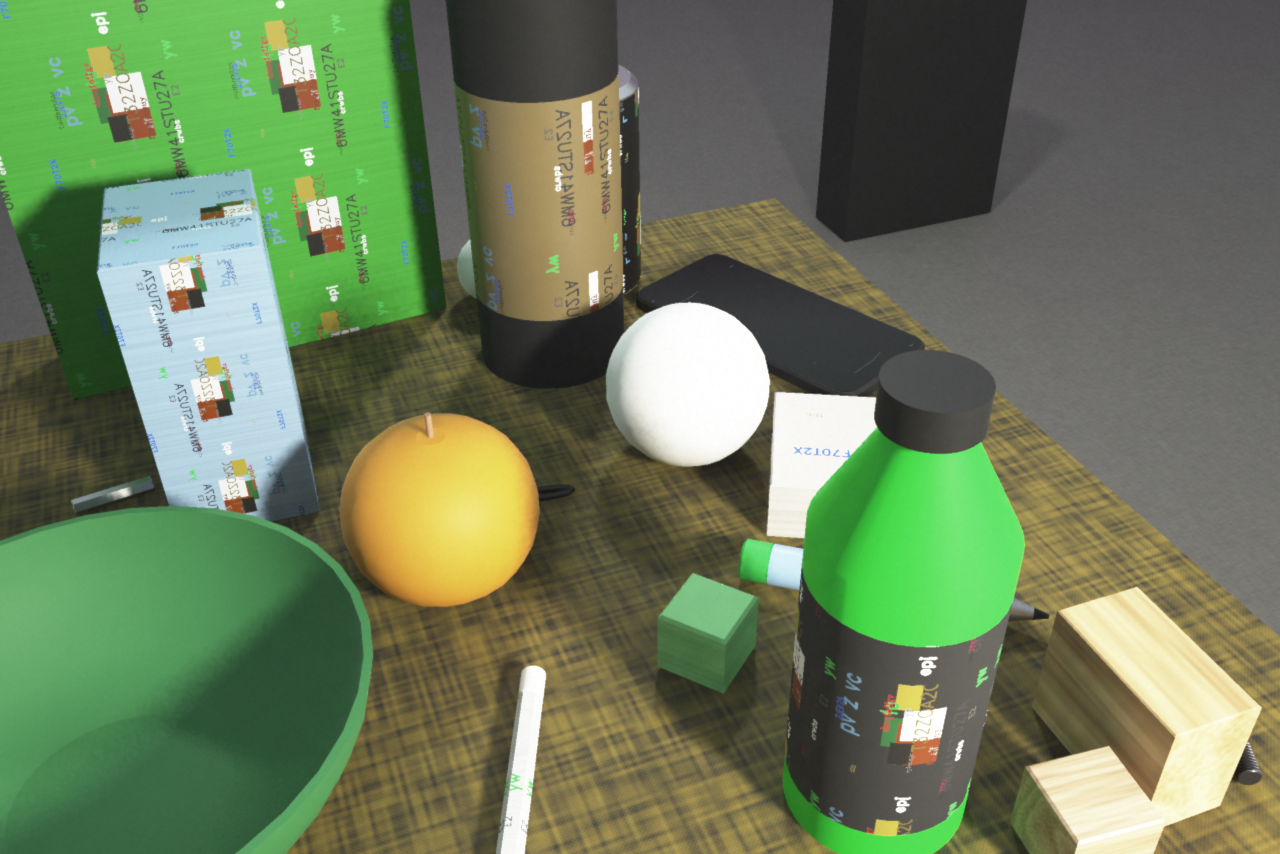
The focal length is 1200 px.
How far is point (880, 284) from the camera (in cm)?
205.3
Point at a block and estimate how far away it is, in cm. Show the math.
Location: (707, 632)
Edge pixels: (687, 678), (725, 585)
Apparent size = √((725 - 687)² + (678 - 585)²) = 100 px
Actual size ≈ 3.7 cm
Depth = focal length × actual size / apparent size = 1200 × 3.7 / 100 = 44.4 cm
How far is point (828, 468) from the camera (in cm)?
50.9
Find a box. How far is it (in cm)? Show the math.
Location: (206, 344)
Edge pixels: (127, 368), (285, 334)
Apparent size = √((285 - 127)² + (368 - 334)²) = 162 px
Actual size ≈ 6.1 cm
Depth = focal length × actual size / apparent size = 1200 × 6.1 / 162 = 45.2 cm
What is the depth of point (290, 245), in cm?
61.6
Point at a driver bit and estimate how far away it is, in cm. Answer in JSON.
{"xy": [113, 495], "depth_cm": 53.7}
